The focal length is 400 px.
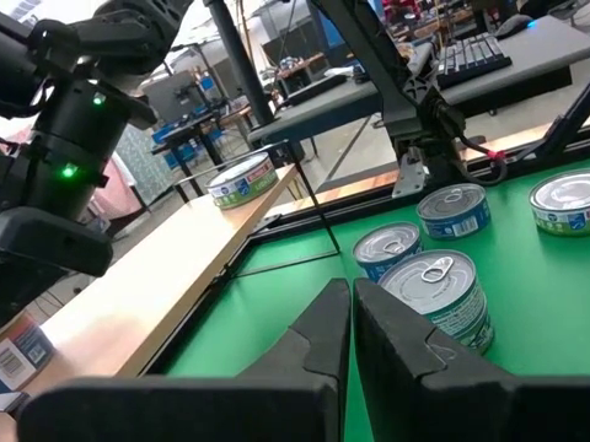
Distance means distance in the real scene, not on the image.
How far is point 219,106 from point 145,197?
5.272 ft

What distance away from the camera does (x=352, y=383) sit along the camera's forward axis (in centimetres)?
35.1

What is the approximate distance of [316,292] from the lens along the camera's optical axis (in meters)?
0.513

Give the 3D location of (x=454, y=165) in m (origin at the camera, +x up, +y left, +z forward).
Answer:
(0.082, -0.232, 0.569)

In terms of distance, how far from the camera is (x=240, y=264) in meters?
0.703

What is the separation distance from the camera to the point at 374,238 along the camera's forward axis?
50.2 centimetres

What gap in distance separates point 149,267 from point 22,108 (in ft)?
0.597

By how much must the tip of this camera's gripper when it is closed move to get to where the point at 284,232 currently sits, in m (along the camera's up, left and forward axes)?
(-0.001, 0.033, 0.611)

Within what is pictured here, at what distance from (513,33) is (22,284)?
1.289m

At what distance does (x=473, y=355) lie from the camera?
0.062 meters

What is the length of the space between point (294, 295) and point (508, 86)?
61.3 centimetres

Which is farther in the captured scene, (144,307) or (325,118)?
(325,118)

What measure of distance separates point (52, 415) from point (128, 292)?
0.364 metres

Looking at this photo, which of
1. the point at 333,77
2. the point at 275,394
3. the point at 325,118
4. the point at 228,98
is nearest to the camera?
the point at 275,394

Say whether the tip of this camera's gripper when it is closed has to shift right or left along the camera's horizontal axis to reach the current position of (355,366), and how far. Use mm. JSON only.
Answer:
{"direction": "right", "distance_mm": 41}

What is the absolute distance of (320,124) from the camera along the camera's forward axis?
978mm

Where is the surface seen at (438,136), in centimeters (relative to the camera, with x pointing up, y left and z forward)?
(11.9, -20.2, 55.2)

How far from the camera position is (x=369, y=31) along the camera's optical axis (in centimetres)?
48.2

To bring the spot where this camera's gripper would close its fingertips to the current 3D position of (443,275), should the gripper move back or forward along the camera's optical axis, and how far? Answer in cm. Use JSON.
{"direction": "forward", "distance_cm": 21.3}

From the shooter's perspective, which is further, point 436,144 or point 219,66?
point 219,66

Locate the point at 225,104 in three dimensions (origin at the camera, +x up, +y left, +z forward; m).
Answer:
(1.274, 0.755, 4.416)

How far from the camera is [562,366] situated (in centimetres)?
27.2

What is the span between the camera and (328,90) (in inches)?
44.65

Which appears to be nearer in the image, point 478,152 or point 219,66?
point 478,152

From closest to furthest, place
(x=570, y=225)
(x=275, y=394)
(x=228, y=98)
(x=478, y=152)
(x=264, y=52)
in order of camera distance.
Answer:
(x=275, y=394) < (x=570, y=225) < (x=478, y=152) < (x=264, y=52) < (x=228, y=98)

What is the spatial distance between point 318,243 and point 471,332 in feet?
1.152

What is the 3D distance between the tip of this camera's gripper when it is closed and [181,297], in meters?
0.227
